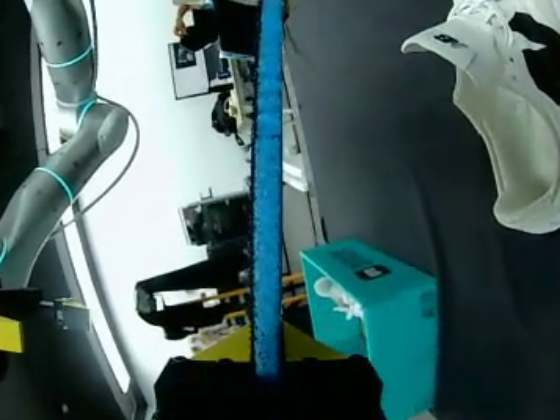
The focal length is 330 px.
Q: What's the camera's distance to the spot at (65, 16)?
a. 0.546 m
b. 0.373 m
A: b
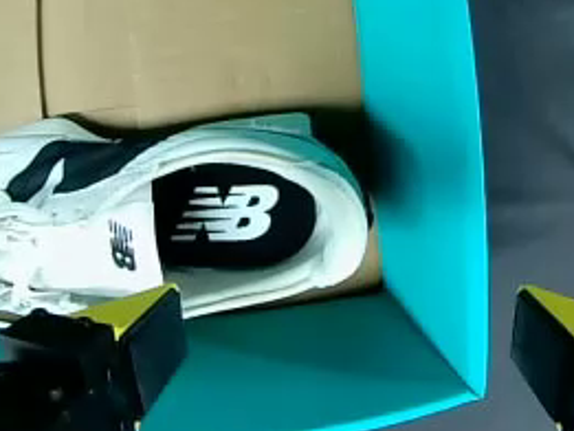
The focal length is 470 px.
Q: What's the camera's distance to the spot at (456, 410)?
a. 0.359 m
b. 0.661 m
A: a
